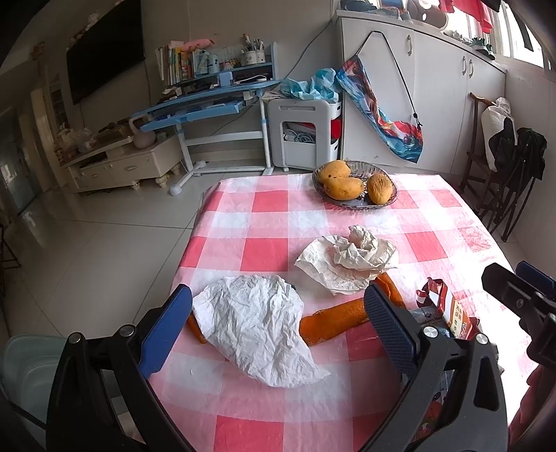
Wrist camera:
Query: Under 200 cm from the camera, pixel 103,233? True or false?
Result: true
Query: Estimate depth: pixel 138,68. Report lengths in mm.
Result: 1074
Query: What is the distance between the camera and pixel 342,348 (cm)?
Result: 16.8
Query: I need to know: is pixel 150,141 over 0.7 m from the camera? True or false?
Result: true
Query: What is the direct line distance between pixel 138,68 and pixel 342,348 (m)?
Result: 1.996
